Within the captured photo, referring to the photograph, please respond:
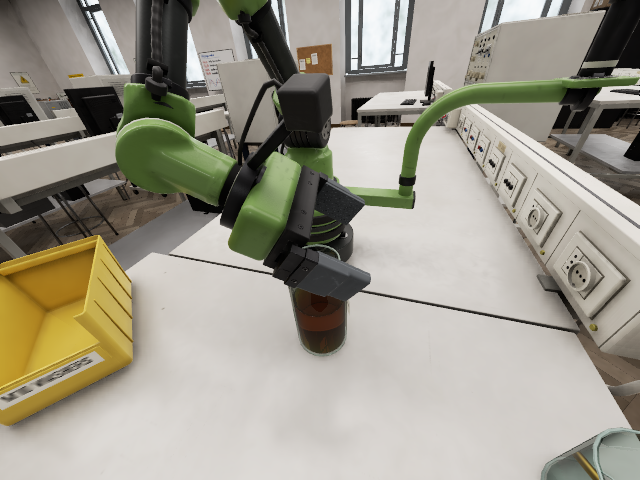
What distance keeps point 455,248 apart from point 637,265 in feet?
0.866

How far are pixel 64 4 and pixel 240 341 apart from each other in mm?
12348

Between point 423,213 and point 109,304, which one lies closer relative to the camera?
point 109,304

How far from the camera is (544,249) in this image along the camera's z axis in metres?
0.478

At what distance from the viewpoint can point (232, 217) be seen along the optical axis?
184mm

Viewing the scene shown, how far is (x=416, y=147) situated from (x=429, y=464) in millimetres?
432

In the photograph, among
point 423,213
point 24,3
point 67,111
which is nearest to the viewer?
point 423,213

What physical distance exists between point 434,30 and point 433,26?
0.237 feet

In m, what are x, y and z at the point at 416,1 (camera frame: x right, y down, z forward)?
(1.927, -4.763, 4.697)

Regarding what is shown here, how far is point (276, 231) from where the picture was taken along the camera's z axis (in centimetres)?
17.2

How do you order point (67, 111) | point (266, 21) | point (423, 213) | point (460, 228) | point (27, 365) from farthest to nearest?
point (67, 111)
point (423, 213)
point (460, 228)
point (27, 365)
point (266, 21)

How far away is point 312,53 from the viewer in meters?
5.707

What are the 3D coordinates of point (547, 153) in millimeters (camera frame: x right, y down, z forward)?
(569, -216, 588)

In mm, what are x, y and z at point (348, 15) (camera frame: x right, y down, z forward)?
(669, -5271, 5522)

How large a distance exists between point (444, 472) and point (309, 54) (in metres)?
7.283

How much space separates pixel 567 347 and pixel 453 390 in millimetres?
195

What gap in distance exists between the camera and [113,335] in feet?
1.128

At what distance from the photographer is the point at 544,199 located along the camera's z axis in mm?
489

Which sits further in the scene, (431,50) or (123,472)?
(431,50)

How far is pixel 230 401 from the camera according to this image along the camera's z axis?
1.039 ft

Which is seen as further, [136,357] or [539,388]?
[136,357]

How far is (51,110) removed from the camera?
4023 mm

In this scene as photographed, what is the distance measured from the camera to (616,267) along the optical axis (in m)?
0.321
